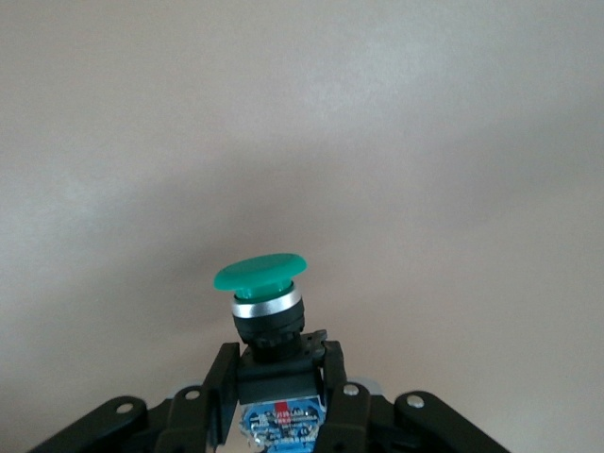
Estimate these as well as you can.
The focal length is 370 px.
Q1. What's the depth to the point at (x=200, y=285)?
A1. The camera is 36.9 cm from the point at (x=200, y=285).

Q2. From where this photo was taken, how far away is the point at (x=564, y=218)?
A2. Its depth is about 34.7 cm.

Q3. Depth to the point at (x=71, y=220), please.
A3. Approximately 35.2 cm.

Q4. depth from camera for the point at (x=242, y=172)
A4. Around 33.9 cm.

